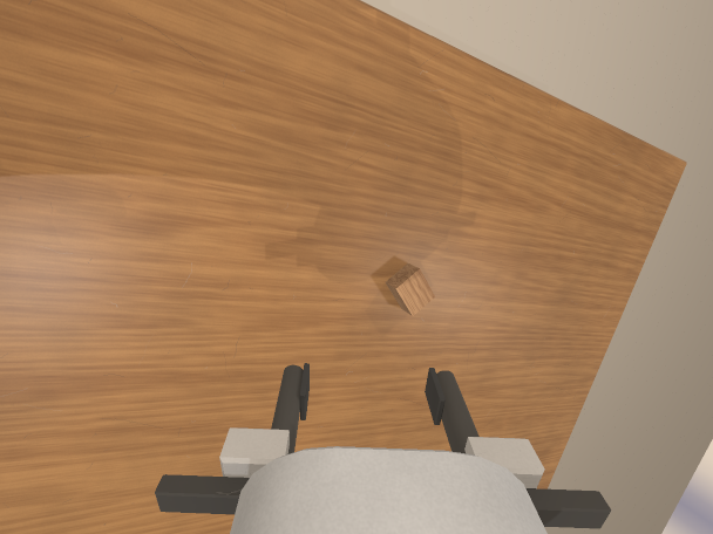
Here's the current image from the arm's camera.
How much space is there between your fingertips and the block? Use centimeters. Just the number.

12.9

